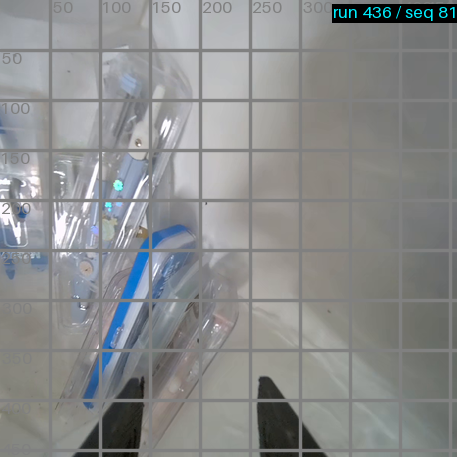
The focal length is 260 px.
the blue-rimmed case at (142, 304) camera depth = 14.8 centimetres
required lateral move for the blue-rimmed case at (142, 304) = Left
